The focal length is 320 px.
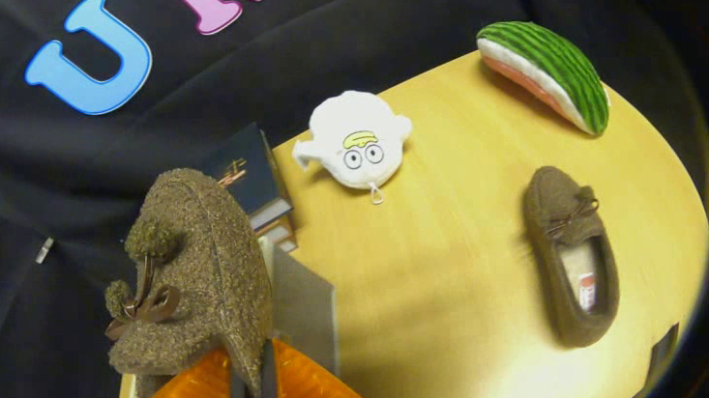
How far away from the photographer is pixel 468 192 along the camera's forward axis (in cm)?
44.1

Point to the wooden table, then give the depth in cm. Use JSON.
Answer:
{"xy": [452, 320], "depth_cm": 33.9}

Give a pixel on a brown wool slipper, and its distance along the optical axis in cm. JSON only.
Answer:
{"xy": [195, 271], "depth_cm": 12.5}

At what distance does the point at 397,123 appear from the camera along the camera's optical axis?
0.492m

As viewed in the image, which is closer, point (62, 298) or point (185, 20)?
point (185, 20)

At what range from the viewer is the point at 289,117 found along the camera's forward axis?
78.6 cm

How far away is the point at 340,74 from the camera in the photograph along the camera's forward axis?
0.742 meters

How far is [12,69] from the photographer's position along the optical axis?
0.367 m

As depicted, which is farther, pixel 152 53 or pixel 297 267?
pixel 152 53

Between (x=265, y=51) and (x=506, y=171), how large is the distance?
1.895ft

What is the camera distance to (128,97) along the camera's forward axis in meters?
0.593

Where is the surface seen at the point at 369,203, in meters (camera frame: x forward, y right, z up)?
(0.514, 0.024, -0.008)

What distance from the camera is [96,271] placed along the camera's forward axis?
80.5 cm

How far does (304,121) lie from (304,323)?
63.2 cm

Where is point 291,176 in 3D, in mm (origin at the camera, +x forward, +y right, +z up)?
(656, -130, 55)

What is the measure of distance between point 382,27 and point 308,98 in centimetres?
29.0

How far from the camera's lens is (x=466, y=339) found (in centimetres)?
31.5

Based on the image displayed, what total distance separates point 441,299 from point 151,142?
789mm

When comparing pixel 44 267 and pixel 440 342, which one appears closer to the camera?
pixel 440 342
